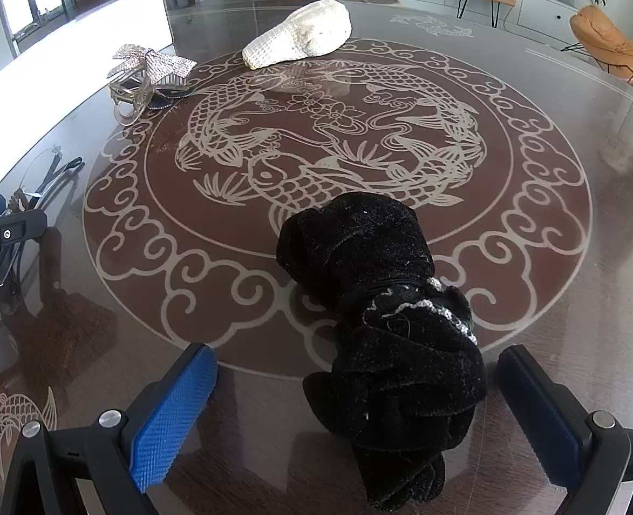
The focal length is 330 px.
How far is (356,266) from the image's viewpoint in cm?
10.1

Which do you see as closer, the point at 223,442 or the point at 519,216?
the point at 223,442

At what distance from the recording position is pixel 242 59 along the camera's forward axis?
11.56 inches

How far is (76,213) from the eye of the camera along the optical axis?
0.185m

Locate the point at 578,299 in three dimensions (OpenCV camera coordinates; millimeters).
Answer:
(119, 20, 116)

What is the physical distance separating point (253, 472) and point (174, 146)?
8.00 inches

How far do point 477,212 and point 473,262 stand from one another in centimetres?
3.2

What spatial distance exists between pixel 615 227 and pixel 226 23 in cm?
54.8

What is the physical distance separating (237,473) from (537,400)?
0.100 metres

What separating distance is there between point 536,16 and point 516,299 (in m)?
2.811

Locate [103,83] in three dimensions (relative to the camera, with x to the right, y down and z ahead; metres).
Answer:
(-0.291, -0.224, 0.330)

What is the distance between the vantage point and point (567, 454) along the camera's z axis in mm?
51

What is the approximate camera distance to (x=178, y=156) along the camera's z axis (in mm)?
200

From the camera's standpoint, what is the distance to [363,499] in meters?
0.088

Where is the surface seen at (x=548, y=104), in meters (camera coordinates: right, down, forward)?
(0.198, -0.135, 0.214)

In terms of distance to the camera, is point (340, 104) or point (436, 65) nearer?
point (340, 104)

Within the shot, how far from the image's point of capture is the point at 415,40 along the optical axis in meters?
0.297

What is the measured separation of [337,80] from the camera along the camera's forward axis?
0.240 metres

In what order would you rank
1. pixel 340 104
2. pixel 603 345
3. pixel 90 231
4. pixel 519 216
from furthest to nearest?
pixel 340 104
pixel 90 231
pixel 519 216
pixel 603 345

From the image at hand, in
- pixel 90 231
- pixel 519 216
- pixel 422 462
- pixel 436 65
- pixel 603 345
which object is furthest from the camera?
pixel 436 65

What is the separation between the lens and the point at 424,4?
2.018 meters

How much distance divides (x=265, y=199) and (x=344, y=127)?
7.5 centimetres

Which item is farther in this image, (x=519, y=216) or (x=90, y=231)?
(x=90, y=231)
